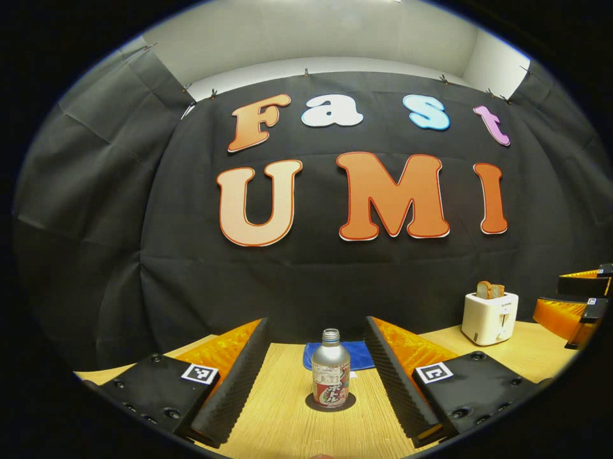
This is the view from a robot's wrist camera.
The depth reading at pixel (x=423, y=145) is 587 millimetres.
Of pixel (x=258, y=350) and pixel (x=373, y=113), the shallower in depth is pixel (x=258, y=350).
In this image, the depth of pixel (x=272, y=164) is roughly 640 millimetres.
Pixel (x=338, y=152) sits 623 millimetres from the camera.
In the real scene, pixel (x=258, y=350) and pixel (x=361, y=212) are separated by 521 millimetres, point to point.
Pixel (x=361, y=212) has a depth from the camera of 571 millimetres.
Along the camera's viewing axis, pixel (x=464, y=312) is 467 millimetres out.
